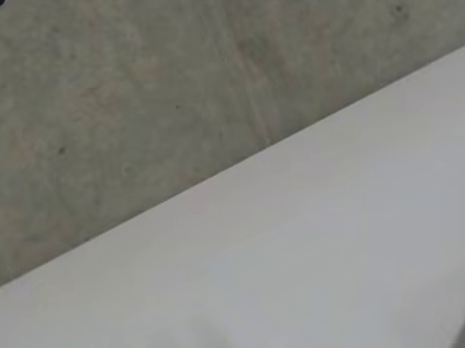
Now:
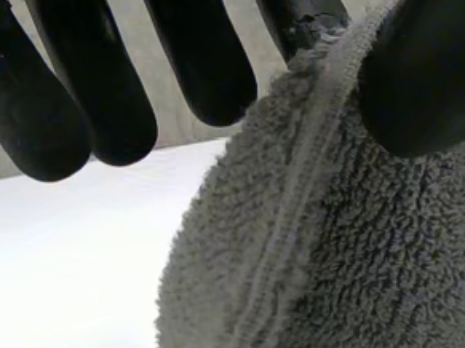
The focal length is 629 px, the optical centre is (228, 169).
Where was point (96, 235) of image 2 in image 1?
[225, 265]
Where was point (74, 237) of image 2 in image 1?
[203, 273]
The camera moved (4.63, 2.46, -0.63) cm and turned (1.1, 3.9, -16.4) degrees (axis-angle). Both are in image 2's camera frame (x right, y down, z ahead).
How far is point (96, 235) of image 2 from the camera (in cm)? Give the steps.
In image 1: (225, 265)
Lens distortion: small
Without the rotation = (225, 265) rotated by (-1.1, -3.9, 16.4) degrees = (154, 267)
Parallax in x = 154 − 96 = 58 px
Pixels from centre = 154 − 228 = -74 px
Depth = (focal length × move right − pixels from centre × move ahead) / parallax = (629 × 4.63 − (-74) × (-0.63)) / 58 = (2912.27 − 46.62) / 58 = 2865.65 / 58 = 49.4 cm
